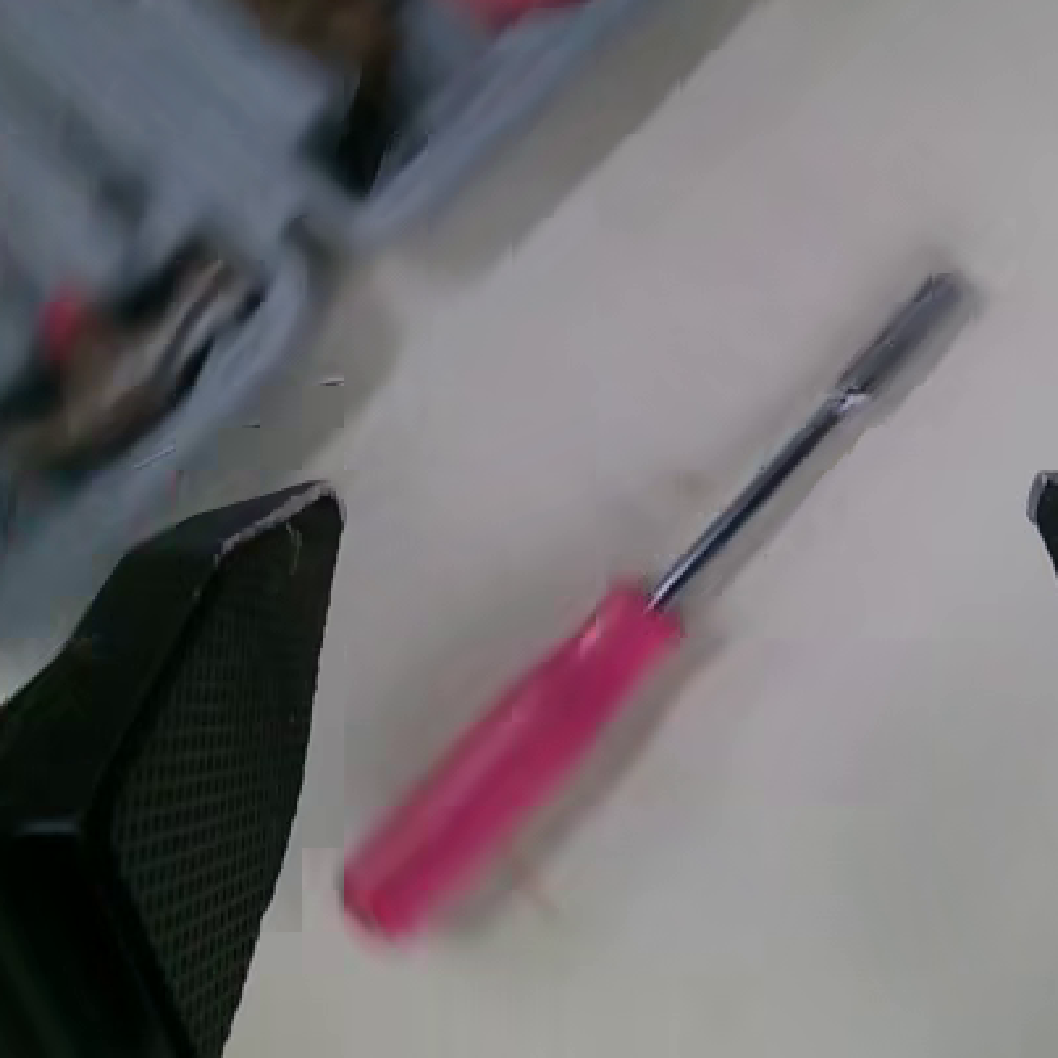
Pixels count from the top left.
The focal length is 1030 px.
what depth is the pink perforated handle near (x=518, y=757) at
19.7 cm from the camera.
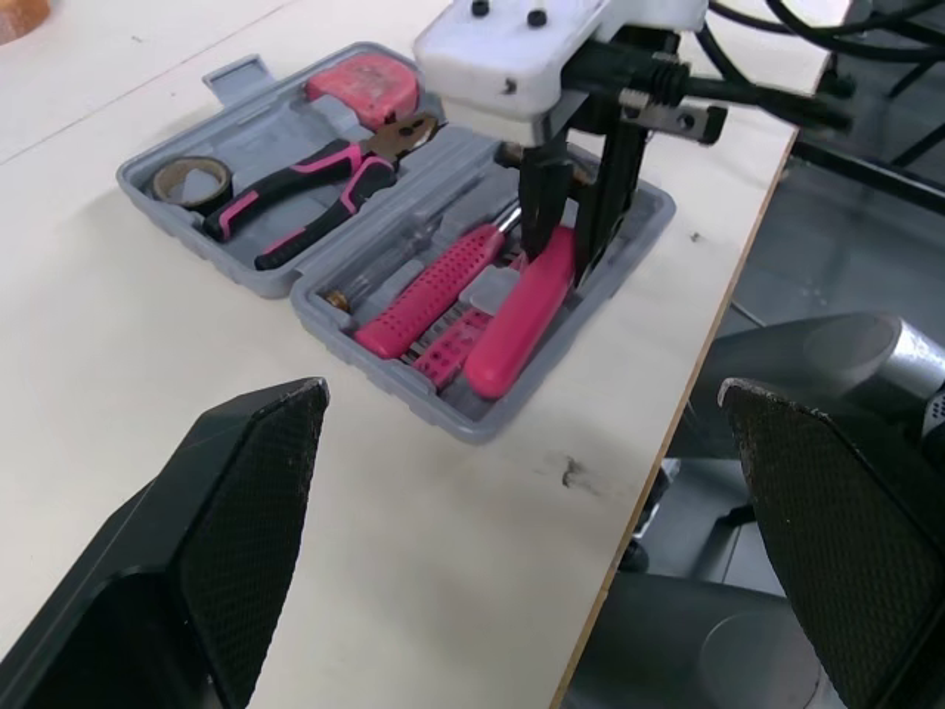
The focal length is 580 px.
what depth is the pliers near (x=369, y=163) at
32.6 cm from the camera.
